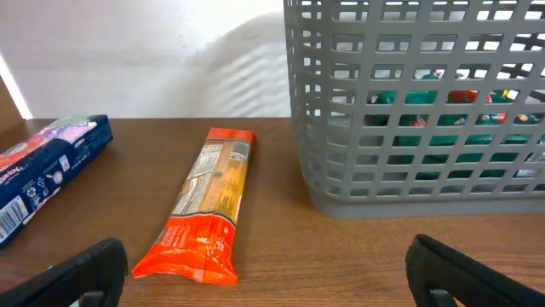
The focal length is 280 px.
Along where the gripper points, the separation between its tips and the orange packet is 12.5 centimetres.
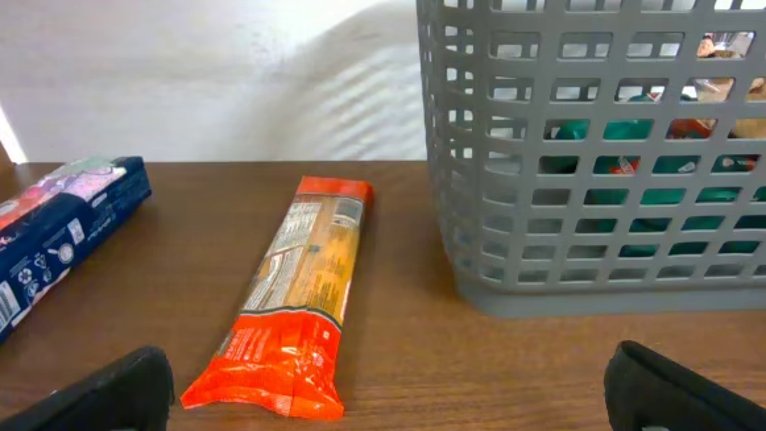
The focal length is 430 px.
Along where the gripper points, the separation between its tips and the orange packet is 12.7 centimetres.
